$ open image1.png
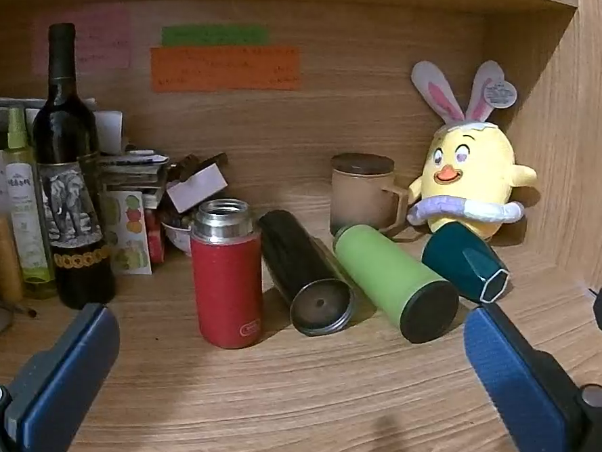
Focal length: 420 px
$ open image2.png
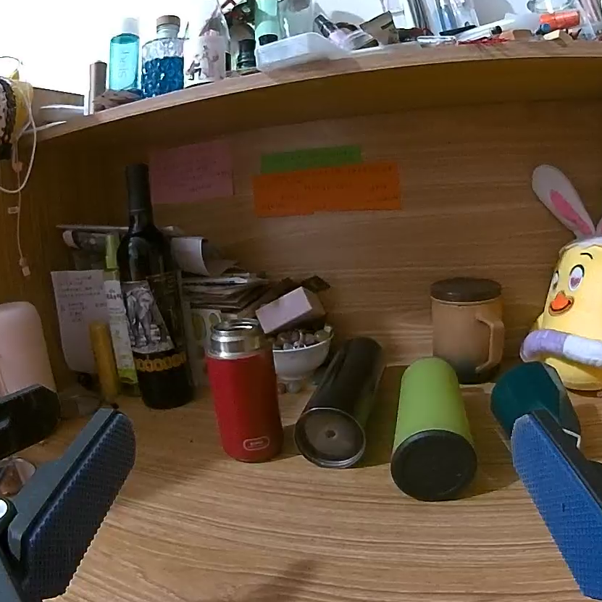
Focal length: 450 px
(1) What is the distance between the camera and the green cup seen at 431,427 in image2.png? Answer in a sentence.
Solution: In camera coordinates, the green cup seen at 431,427 in image2.png has a depth of 12.2 inches.
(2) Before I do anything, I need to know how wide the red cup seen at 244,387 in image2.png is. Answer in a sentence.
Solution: The breadth of the red cup seen at 244,387 in image2.png is about 2.4 inches.
